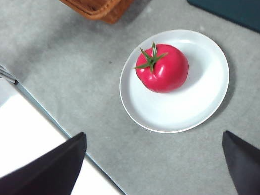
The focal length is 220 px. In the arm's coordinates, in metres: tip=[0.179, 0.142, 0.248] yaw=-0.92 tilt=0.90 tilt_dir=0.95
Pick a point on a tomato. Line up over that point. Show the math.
Tomato: pixel (163, 68)
Where the gripper would land: (210, 177)
Offset right in the image ≈ -0.045 m
Offset up in the image ≈ 0.144 m
Image right, in the arm's axes = (cos(yaw), sin(yaw)) = (cos(-0.92), sin(-0.92)) = (0.606, -0.796)
Image up, in the arm's axes = (-sin(yaw), cos(yaw)) = (0.796, 0.606)
Move = offset right × image right + offset up × image up = -0.045 × (0.606, -0.796) + 0.144 × (0.796, 0.606) = (0.087, 0.123) m
Target = tip + move = (0.179, 0.142) + (0.087, 0.123) = (0.266, 0.265) m
Distance to move = √(0.087² + 0.123²) = 0.151 m
Lined up before moving (within 0.02 m)? 0.151 ≥ 0.02, so no
